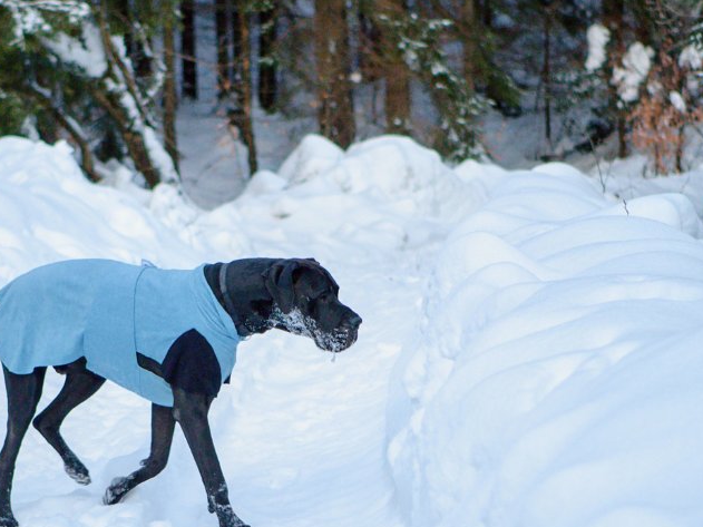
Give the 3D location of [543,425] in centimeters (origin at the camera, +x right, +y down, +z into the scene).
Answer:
(52, 44, 281)

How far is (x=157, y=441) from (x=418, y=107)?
2106 centimetres

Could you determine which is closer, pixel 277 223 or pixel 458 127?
pixel 277 223

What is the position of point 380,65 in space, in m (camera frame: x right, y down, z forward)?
(0.54, -3.71, 19.39)

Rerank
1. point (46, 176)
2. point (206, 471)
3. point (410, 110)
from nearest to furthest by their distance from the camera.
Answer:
point (206, 471) < point (46, 176) < point (410, 110)

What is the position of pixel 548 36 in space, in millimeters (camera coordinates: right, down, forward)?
(5097, -5877, 27034)

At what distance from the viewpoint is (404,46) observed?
19027 millimetres

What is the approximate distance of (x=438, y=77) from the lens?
1969cm

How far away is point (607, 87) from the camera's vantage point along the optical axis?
23.6 m

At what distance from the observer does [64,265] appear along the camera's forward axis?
15.3 ft

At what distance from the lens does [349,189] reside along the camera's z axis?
52.3 ft

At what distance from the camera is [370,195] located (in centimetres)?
1579

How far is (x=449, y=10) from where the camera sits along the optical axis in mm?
21430

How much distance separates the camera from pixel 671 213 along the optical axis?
6.53 m

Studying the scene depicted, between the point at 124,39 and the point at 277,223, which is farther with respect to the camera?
the point at 124,39

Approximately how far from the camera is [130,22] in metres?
17.4

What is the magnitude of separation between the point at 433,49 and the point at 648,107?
16.3ft

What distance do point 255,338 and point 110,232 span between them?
301 cm

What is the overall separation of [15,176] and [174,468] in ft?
22.7

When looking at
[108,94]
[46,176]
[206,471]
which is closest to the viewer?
[206,471]

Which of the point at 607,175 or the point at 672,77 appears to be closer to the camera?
the point at 607,175

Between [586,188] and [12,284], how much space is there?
18.7 feet

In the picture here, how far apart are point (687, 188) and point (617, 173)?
5.66m
